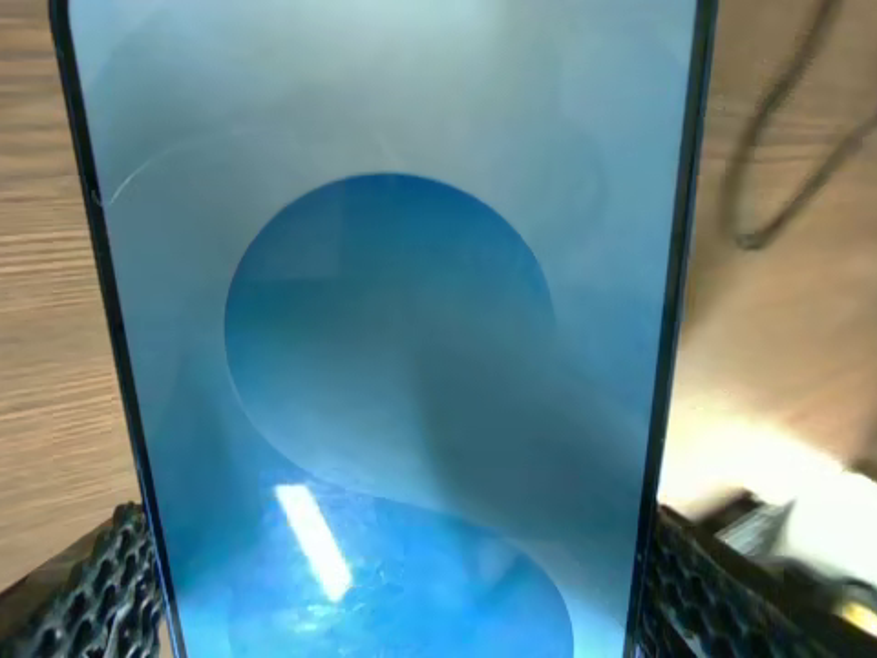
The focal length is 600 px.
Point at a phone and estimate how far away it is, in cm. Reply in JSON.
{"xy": [390, 172], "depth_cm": 7.2}
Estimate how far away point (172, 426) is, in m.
0.082
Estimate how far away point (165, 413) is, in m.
0.082
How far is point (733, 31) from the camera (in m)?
0.272
